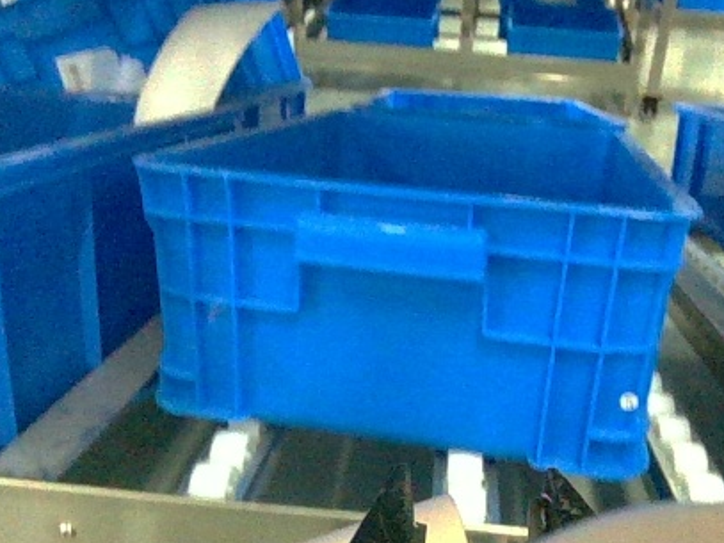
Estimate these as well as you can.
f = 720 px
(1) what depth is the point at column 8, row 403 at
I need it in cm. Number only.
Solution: 40.1
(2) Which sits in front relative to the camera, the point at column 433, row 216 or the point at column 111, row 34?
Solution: point at column 433, row 216
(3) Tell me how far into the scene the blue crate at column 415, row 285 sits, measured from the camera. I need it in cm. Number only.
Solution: 40.5
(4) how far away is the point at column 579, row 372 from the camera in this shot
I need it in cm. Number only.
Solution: 39.7
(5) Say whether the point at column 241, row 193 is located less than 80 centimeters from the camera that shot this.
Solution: Yes.
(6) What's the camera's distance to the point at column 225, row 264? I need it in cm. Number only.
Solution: 42.5
